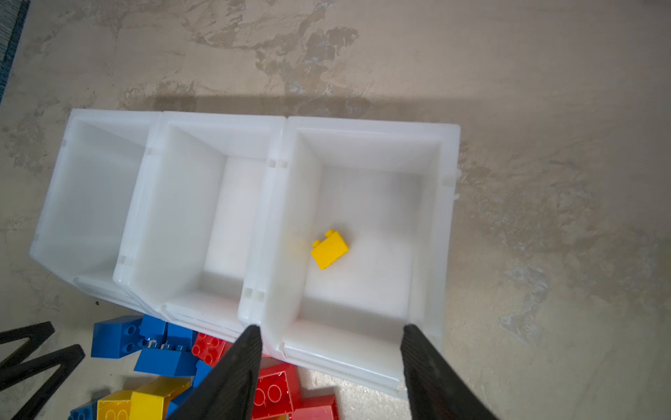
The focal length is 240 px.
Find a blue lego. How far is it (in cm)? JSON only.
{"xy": [115, 333], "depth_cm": 24.7}
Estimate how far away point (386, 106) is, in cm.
24.5
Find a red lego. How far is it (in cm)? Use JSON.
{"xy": [278, 385], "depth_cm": 21.3}
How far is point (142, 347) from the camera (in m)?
0.26
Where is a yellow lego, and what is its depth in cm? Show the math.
Location: (329, 250)
Opposite edges: (314, 259), (342, 238)
Size in pixels = √((342 - 314)² + (259 - 238)²) = 35 px
Actual size ≈ 3.2 cm
Distance = focal length · actual size / size in pixels = 240 · 3.2 / 35 = 21.9 cm
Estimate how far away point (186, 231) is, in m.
0.24
